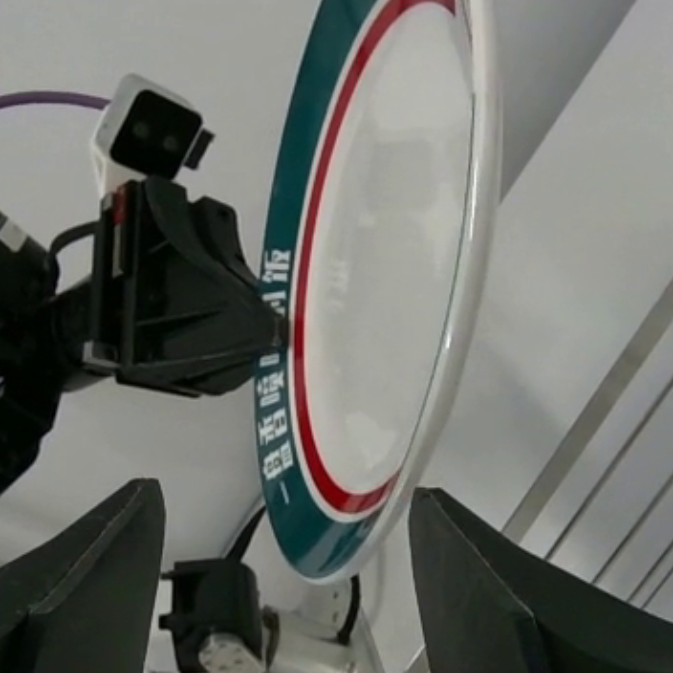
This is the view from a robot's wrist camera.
Tool tip moves 300 millimeters along its heading. Still short of the plate at [385, 176] afterwards? (Y/N)
N
Check whether the plate at [385, 176] lies right of the TCP. (Y/N)
Y
